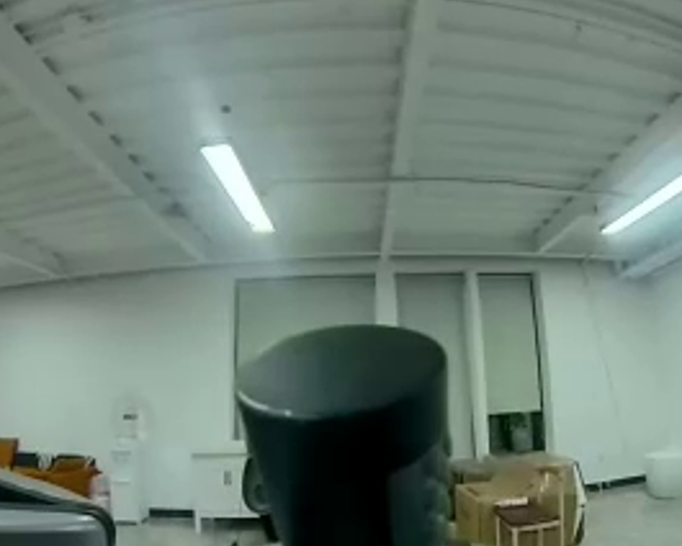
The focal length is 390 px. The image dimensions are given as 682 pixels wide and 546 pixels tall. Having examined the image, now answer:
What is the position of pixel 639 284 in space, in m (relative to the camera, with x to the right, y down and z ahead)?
(3.666, 0.000, 3.994)

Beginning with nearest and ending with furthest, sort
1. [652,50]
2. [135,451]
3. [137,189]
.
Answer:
1. [652,50]
2. [137,189]
3. [135,451]

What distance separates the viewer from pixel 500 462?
292.4 cm

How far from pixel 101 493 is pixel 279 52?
4196mm

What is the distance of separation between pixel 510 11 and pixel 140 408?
457.9cm

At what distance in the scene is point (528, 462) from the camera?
244.6 cm

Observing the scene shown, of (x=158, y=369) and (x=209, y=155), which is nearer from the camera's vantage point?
(x=209, y=155)

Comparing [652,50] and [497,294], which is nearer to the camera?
[652,50]

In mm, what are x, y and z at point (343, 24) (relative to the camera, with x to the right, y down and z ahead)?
(-17, -1202, 1797)

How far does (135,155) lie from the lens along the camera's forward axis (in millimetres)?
2715

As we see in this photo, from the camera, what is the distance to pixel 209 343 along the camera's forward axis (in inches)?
162.23

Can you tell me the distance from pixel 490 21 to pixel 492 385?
3.451 metres

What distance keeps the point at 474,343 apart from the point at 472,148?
215.4cm

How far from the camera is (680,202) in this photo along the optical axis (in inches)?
114.26

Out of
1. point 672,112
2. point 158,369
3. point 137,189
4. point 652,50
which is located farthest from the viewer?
point 158,369

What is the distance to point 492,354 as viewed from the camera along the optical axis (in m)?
4.023

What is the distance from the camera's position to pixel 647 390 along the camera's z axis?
3.553m

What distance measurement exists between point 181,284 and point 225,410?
149.1cm

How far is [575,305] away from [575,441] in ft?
5.240

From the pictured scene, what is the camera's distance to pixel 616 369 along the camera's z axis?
369.6 centimetres

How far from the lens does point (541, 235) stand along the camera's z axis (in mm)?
3860

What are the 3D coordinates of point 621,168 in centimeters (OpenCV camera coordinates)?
(205.2, -87.7, 248.7)
